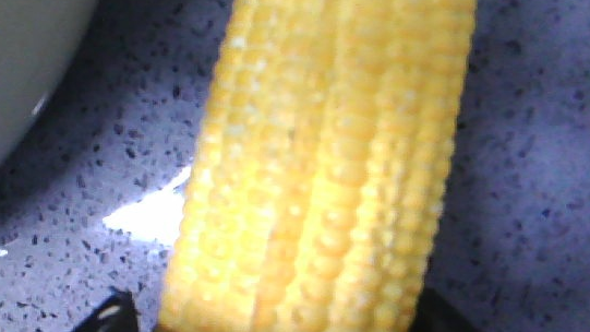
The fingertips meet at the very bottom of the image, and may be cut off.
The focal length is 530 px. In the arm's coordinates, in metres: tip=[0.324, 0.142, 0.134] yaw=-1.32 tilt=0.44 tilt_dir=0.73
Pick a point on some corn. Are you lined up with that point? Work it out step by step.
Corn: pixel (323, 165)
Going straight down, the gripper lands at: (275, 329)
Error right in the picture ≈ 0.014 m
Error up in the picture ≈ 0.034 m
Picture right, in the arm's axes = (cos(yaw), sin(yaw)) = (cos(-1.32), sin(-1.32)) = (0.248, -0.969)
Picture up, in the arm's axes = (-sin(yaw), cos(yaw)) = (0.969, 0.248)
Move = error right × picture right + error up × picture up = 0.014 × (0.248, -0.969) + 0.034 × (0.969, 0.248) = (0.036, -0.005) m
New position = tip + move = (0.324, 0.142) + (0.036, -0.005) = (0.360, 0.137) m
Distance to move = √(0.036² + (-0.005)²) = 0.036 m
Lined up (within 0.02 m)? 0.036 ≥ 0.02, so no
